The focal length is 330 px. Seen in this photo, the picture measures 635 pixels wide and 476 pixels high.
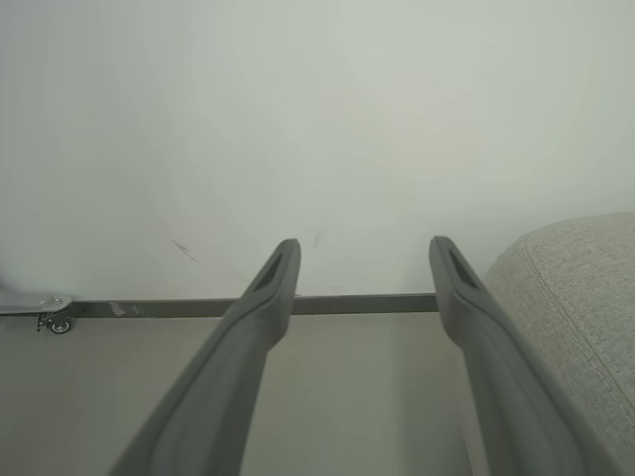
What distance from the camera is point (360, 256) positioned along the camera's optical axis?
0.625 metres

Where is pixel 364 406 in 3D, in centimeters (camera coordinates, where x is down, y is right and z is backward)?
(27.7, 7.6, -51.3)

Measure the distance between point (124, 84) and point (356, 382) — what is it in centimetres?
60.5

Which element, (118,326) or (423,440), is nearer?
(423,440)

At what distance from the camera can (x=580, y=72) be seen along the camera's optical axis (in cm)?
42.3

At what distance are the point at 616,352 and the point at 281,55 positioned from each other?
0.503 metres

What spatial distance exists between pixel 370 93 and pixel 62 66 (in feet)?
1.544

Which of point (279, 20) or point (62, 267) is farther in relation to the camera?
point (62, 267)

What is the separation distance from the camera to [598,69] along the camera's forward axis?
418 mm

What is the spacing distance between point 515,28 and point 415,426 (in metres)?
0.578

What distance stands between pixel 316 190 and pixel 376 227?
0.124m

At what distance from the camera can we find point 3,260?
754 mm

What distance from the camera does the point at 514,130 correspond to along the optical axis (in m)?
0.475

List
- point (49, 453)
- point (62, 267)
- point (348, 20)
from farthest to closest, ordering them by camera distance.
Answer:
point (62, 267), point (49, 453), point (348, 20)

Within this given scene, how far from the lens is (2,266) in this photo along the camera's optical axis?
2.508ft

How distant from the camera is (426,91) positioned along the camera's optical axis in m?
0.472

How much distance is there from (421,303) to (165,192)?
534 millimetres

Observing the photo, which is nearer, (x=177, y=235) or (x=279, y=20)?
(x=279, y=20)

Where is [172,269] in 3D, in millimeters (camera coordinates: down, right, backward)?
(65, -299, -705)

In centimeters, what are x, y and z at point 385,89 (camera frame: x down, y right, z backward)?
(-21.5, 10.0, -48.0)

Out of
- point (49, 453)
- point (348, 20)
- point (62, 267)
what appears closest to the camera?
point (348, 20)

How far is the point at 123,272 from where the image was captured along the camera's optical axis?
0.725 meters

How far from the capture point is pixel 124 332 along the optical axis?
2.433 feet
